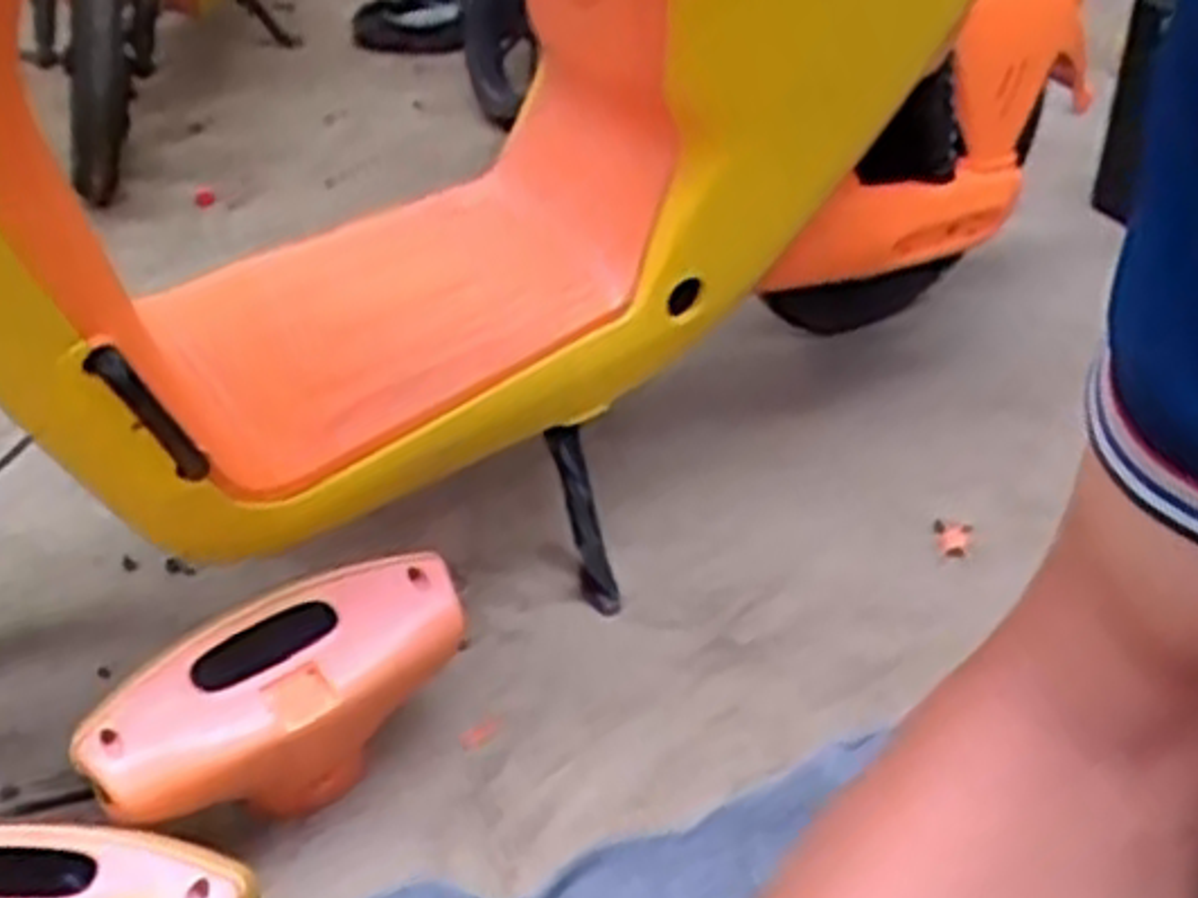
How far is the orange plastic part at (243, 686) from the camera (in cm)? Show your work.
Endpoints: (93, 791), (466, 621)
Actual size ≈ 32.2 cm
Size in the image = √((466 - 93)² + (791 - 621)²) = 410 px
Focal length ≈ 1320 px
Distance from the camera = focal length · actual size / size in the image = 1320 · 32.2 / 410 = 103.7 cm
